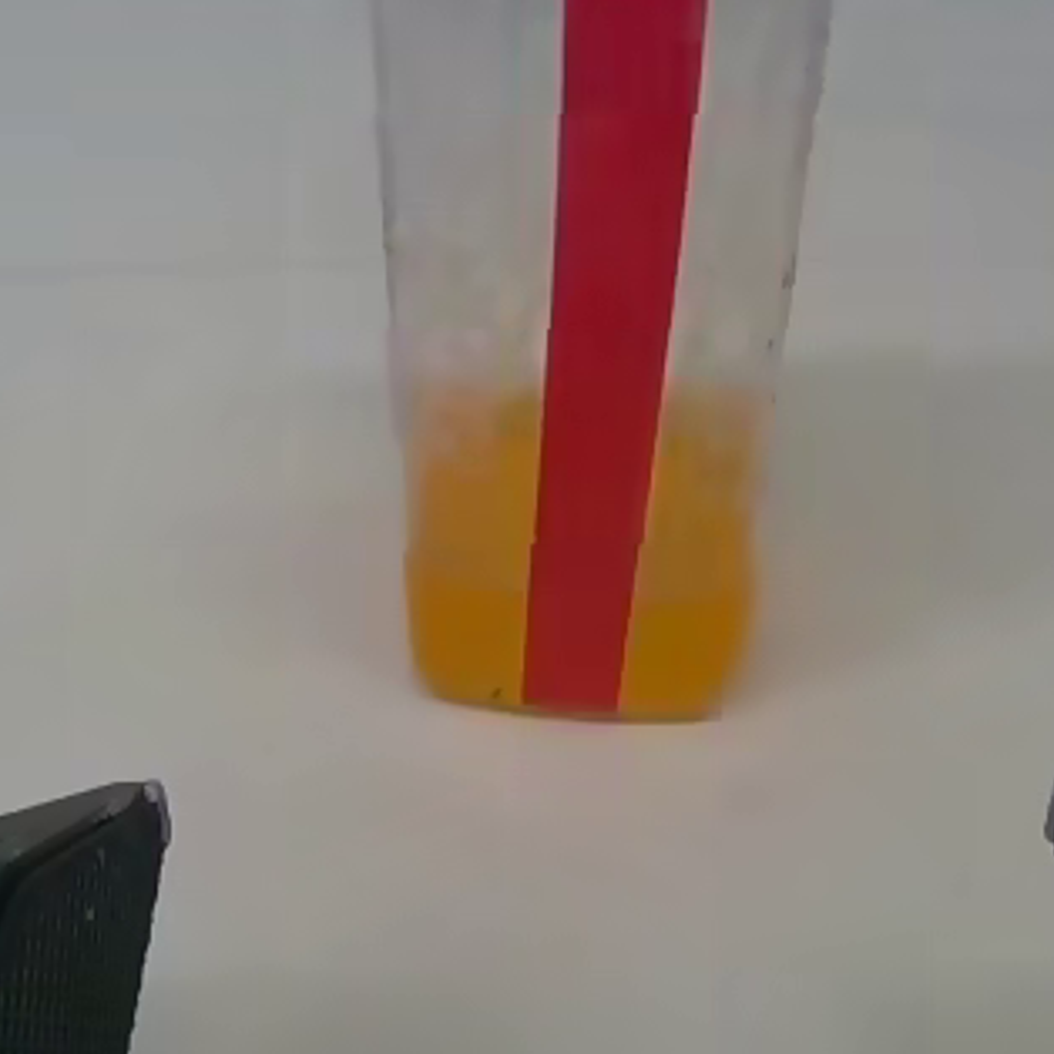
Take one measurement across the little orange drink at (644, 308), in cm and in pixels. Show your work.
Actual span ≈ 4.4 cm
Edges: (391, 308), (787, 308)
Span in the image = 787 - 391 = 396 px
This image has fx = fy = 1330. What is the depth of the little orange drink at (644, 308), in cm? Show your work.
Depth = focal length · actual span / span in the image = 1330 · 4.4 / 396 = 14.8 cm
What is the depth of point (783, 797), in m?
0.162
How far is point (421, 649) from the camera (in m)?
0.171
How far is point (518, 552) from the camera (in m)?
0.157
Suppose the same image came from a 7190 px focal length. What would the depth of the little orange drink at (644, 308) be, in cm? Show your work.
Depth = focal length · actual span / span in the image = 7190 · 4.4 / 396 = 79.9 cm
